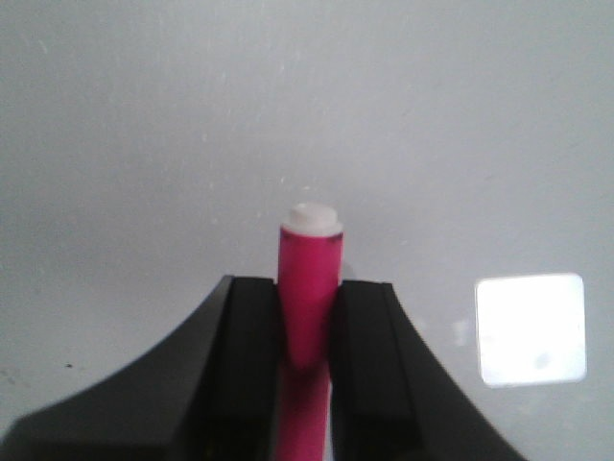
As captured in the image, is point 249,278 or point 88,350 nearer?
point 249,278

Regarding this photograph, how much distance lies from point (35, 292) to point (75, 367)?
0.098 feet

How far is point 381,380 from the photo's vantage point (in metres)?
0.079

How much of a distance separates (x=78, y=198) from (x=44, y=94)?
0.036 metres

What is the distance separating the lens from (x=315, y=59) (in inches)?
6.04

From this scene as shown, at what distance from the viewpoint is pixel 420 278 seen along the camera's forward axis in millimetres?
162

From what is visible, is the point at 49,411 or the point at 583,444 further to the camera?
the point at 583,444

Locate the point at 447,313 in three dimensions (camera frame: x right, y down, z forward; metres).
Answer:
(0.048, 0.036, 0.164)

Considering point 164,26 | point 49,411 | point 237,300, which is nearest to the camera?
point 49,411

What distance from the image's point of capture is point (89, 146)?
15.9 centimetres

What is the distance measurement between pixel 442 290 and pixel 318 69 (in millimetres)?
86

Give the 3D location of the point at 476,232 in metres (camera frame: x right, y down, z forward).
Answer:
(0.057, 0.008, 0.160)

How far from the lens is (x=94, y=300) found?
165 mm

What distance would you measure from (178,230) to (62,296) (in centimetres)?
4.7

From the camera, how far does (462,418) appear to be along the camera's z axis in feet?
0.234

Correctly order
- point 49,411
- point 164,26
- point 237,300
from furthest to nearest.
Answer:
point 164,26
point 237,300
point 49,411

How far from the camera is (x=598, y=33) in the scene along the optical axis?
0.150m

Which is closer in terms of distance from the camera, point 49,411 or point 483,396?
point 49,411

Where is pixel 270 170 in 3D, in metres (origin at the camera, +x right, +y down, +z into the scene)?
(-0.013, -0.013, 0.159)

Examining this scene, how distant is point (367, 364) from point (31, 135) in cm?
13.8

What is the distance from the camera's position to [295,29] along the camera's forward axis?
0.152m

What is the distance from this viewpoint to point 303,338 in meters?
0.107

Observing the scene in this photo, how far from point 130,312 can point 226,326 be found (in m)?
0.085
